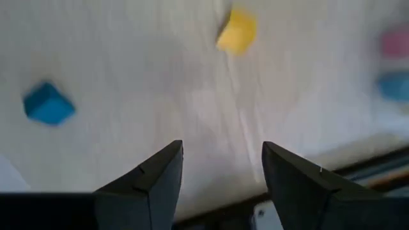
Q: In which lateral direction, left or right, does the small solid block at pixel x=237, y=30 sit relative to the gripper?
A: Right, no doubt.
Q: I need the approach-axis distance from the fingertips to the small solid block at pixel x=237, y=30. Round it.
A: Approx. 0.12 m.
